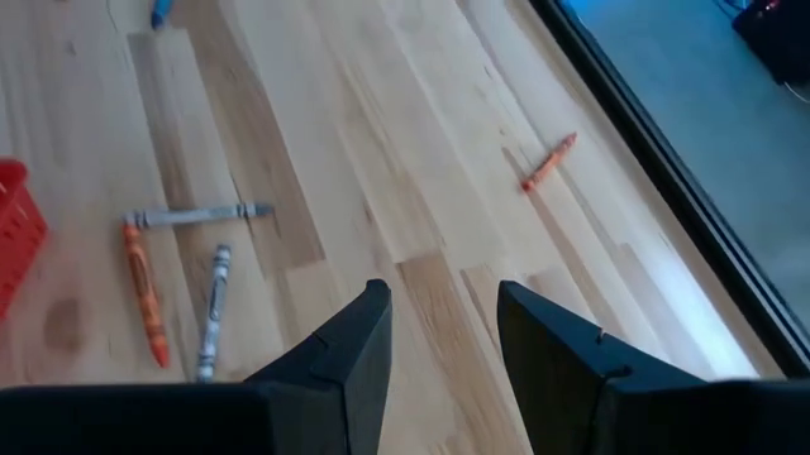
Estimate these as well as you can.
(1) If you kept only the pixel columns with index above width / 2, would the reddish-orange crayon near (136, 254) still be visible?
Solution: no
(2) If a crop mistakenly cut the reddish-orange crayon near (136, 254) out of the photo, which half was removed, right or left?
Solution: left
